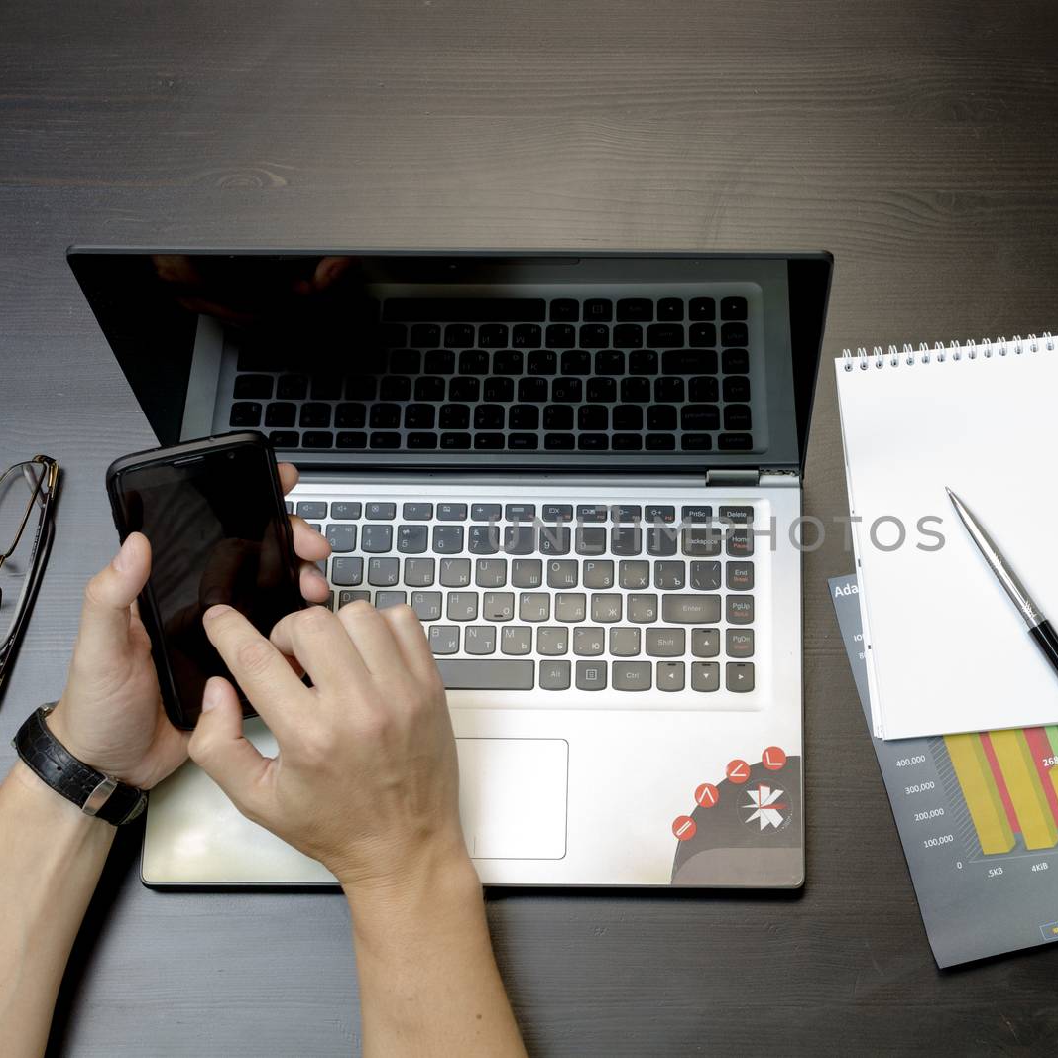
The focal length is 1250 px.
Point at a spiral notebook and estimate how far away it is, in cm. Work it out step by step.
Pixel: (1026, 505)
Edge pixels: (963, 343), (1026, 724)
Size in pixels = √((1026 - 963)² + (724 - 343)²) = 386 px
Real size ≈ 20.1 cm
Distance from the camera = focal length × real size / size in pixels = 1250 × 20.1 / 386 = 65.1 cm
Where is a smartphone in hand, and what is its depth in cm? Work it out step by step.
Pixel: (205, 550)
Edge pixels: (189, 729), (209, 439)
Size in pixels = √((209 - 189)² + (729 - 439)²) = 291 px
Real size ≈ 13.1 cm
Distance from the camera = focal length × real size / size in pixels = 1250 × 13.1 / 291 = 56.3 cm
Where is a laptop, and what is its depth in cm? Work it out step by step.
Pixel: (527, 527)
Edge pixels: (126, 248), (799, 882)
Size in pixels = √((799 - 126)² + (882 - 248)²) = 925 px
Real size ≈ 45.8 cm
Distance from the camera = focal length × real size / size in pixels = 1250 × 45.8 / 925 = 61.9 cm
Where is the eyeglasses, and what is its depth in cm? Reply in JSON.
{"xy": [11, 579], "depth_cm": 64.8}
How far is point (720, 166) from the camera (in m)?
0.713
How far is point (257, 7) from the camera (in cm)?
72.6
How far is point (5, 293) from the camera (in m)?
0.688
